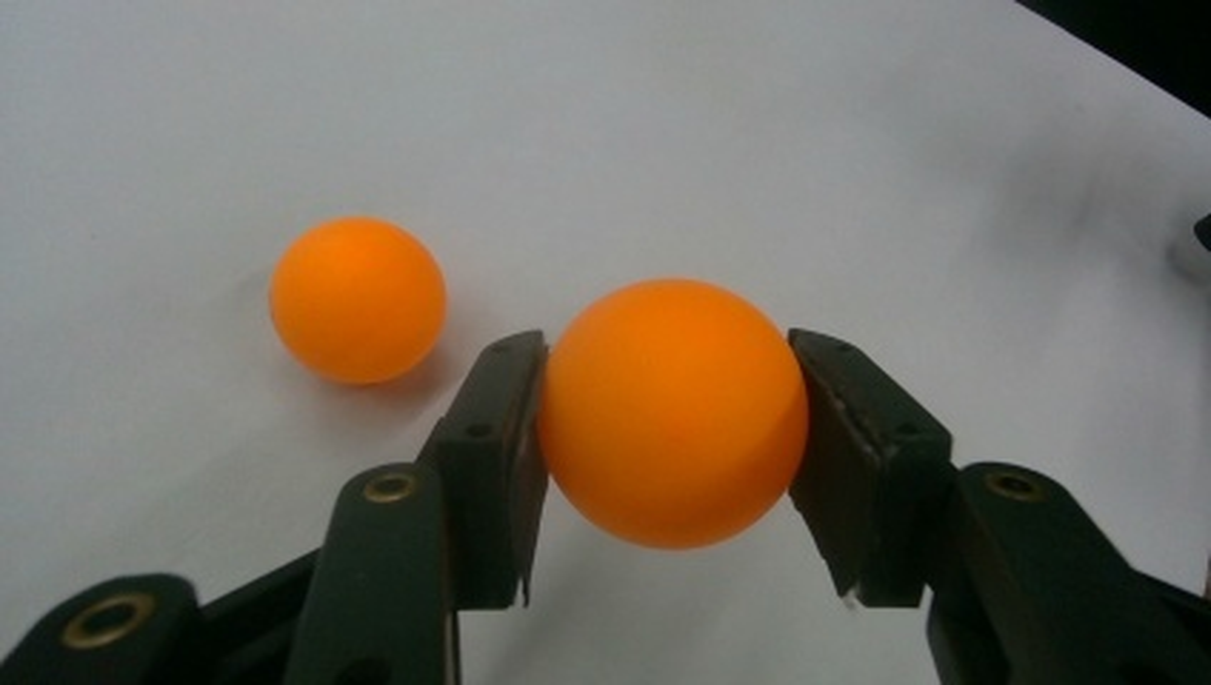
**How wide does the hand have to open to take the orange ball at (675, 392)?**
~3.3 cm

